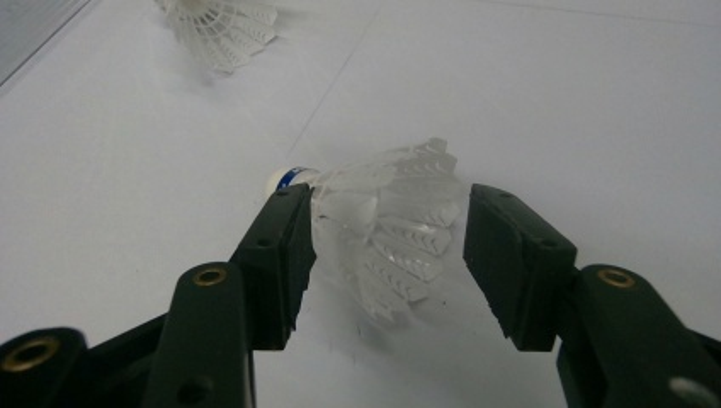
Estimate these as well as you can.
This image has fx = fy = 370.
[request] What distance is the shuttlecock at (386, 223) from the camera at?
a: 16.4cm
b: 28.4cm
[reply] a: 16.4cm
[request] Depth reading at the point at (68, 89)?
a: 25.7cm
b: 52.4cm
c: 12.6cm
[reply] a: 25.7cm
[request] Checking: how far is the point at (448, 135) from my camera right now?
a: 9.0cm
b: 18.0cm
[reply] b: 18.0cm
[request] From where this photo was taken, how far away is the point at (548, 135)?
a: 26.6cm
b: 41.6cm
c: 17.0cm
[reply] c: 17.0cm
